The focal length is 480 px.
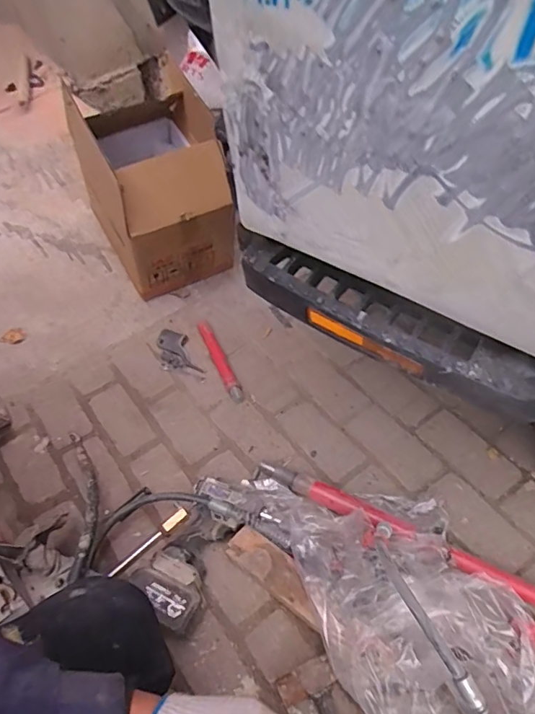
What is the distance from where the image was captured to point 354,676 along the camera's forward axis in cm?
65.4

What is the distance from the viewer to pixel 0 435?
100.0 centimetres

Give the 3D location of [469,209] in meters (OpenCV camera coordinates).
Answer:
(0.158, -0.114, 0.402)

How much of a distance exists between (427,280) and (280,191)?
17.8 centimetres

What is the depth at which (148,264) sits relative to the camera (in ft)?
3.697

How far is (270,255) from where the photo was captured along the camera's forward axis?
0.617 meters

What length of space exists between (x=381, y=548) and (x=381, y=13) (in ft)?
1.965

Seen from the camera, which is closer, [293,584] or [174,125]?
[293,584]

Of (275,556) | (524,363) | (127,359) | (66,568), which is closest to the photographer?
(524,363)

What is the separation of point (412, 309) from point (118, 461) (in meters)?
0.677

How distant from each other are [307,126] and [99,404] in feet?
2.585

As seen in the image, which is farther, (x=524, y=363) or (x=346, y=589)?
(x=346, y=589)

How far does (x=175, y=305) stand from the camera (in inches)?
48.63

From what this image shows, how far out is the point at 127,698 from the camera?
34.4cm

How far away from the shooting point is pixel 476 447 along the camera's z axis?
936 mm

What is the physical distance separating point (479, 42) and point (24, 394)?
1.047 m

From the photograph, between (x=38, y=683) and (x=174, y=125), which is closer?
(x=38, y=683)

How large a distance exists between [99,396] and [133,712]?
2.613 feet

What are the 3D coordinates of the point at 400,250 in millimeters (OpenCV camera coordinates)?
(124, -98, 473)

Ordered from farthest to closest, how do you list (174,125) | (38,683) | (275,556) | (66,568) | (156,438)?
(174,125), (156,438), (275,556), (66,568), (38,683)

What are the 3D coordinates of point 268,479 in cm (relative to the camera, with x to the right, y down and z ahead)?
(0.1, 23.3, 89.2)

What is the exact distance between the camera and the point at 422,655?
25.20 inches

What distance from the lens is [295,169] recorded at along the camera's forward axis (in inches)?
19.48
